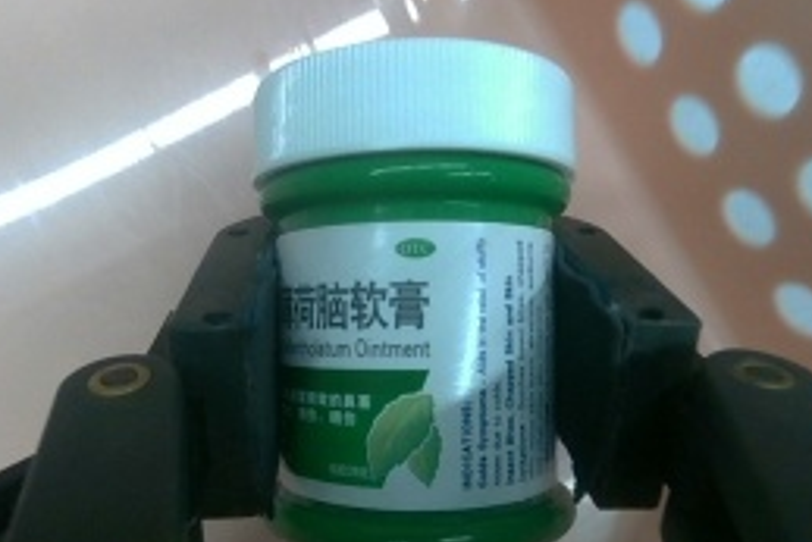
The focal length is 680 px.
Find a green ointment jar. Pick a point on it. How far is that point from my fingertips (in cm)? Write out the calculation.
Where the fingertips would meet: pixel (400, 284), depth ≈ 10.8 cm
Green ointment jar: pixel (412, 130), depth ≈ 7.5 cm
Ahead = object depth − fingertip depth = 7.5 − 10.8 = -3.3 cm
Right of the fingertips ≈ 0.0 cm
Down from the fingertips ≈ -1.6 cm
Straight-line distance = √(ahead² + right² + down²) = √((-3.3)² + 0.0² + (-1.6)²) = 3.7 cm
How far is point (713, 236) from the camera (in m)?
0.104
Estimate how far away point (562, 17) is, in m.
0.108
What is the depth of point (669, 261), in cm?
11.4
